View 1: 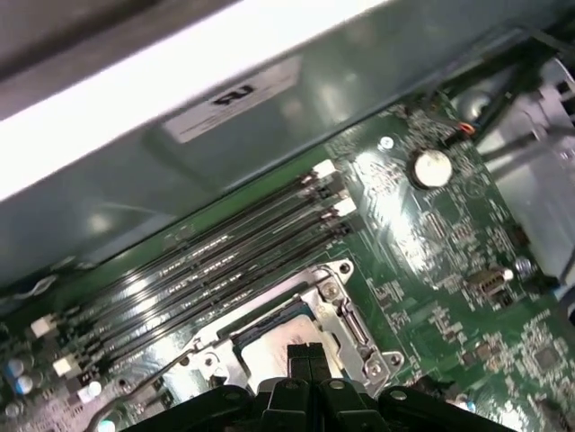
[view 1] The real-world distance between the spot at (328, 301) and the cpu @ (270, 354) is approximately 1.5 inches.
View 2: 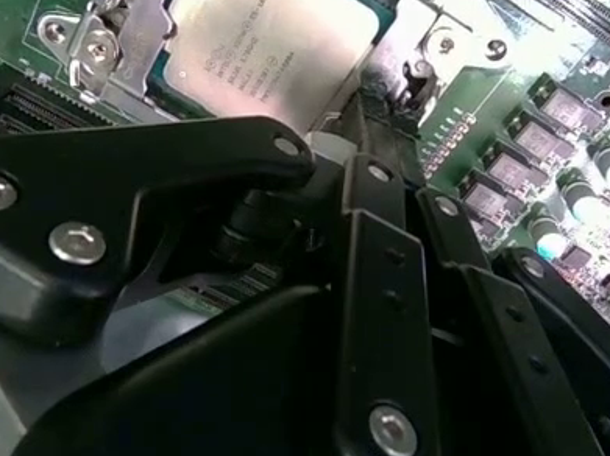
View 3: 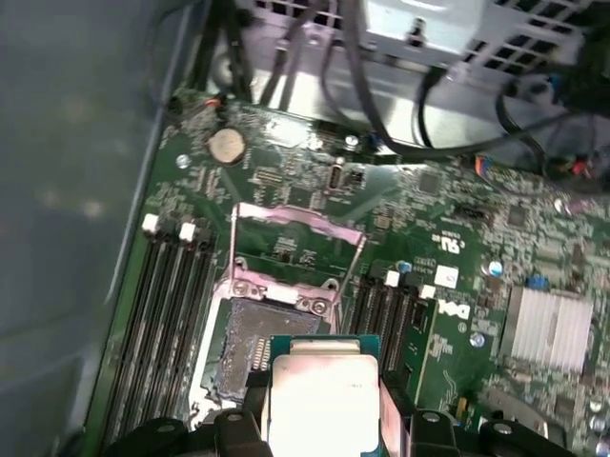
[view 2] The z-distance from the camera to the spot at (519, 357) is 3.2 inches.
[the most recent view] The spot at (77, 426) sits 8.3 inches from the camera.
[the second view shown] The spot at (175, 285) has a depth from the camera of 4.1 inches.
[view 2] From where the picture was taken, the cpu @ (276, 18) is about 5.4 inches away.
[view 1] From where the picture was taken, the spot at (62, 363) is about 6.2 inches away.
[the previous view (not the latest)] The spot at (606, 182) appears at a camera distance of 6.3 inches.
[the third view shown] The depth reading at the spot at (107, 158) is 6.9 inches.
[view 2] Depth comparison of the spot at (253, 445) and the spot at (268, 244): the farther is the spot at (268, 244).
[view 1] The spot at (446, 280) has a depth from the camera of 7.5 inches.
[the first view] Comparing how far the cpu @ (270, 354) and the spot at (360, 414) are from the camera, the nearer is the spot at (360, 414).
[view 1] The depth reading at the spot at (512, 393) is 7.6 inches.
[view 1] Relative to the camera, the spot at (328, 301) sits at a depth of 7.2 inches.
